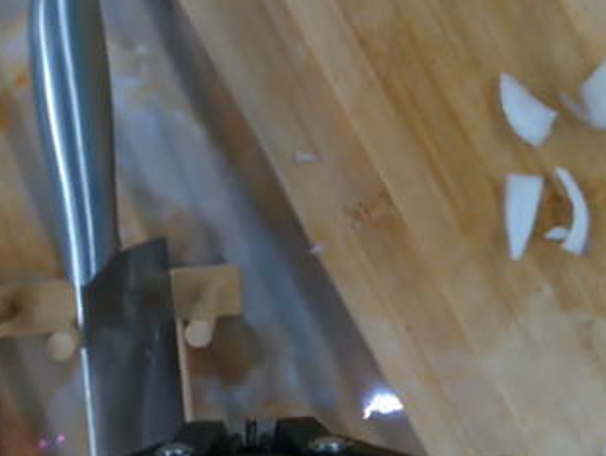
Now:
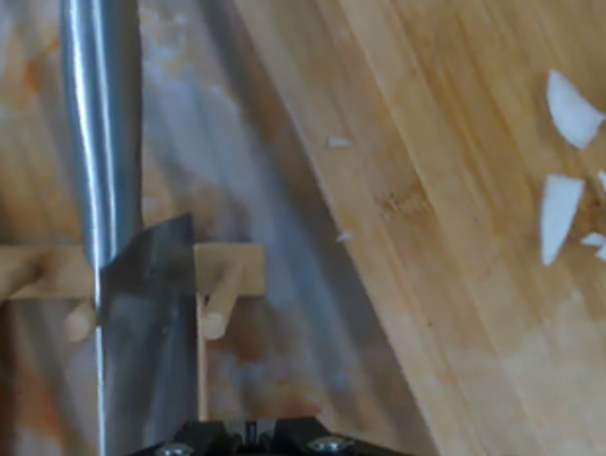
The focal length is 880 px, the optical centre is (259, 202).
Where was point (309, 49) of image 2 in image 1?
[270, 69]
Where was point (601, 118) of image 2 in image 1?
[552, 115]
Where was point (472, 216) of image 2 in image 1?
[439, 219]
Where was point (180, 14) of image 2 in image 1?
[141, 45]
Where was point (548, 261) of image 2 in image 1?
[516, 256]
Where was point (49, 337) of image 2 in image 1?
[28, 377]
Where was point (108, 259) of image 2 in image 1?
[88, 277]
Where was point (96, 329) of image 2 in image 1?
[81, 350]
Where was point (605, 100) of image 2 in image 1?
[554, 99]
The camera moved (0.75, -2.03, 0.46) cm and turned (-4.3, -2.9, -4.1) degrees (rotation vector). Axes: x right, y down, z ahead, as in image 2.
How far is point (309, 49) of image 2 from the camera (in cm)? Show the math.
In image 1: (270, 69)
Lens distortion: small
Without the rotation = (270, 69) rotated by (4.3, 2.9, 4.1) degrees = (327, 3)
Shift in y = 3 − 49 = -46 px
Pixels from centre = 3 − 202 = -199 px
Depth = (focal length × move down − pixels from centre × move ahead) / shift = (880 × (-2.03) − (-199) × 0.46) / (-46) = (-1786.4 − (-91.54)) / (-46) = -1694.86 / (-46) = 36.8 cm
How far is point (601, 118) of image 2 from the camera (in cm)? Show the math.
In image 1: (552, 115)
Lens distortion: small
Without the rotation = (552, 115) rotated by (4.3, 2.9, 4.1) degrees = (614, 69)
Shift in y = 69 − 118 = -49 px
Pixels from centre = 69 − 202 = -133 px
Depth = (focal length × move down − pixels from centre × move ahead) / shift = (880 × (-2.03) − (-133) × 0.46) / (-49) = (-1786.4 − (-61.18)) / (-49) = -1725.22 / (-49) = 35.2 cm
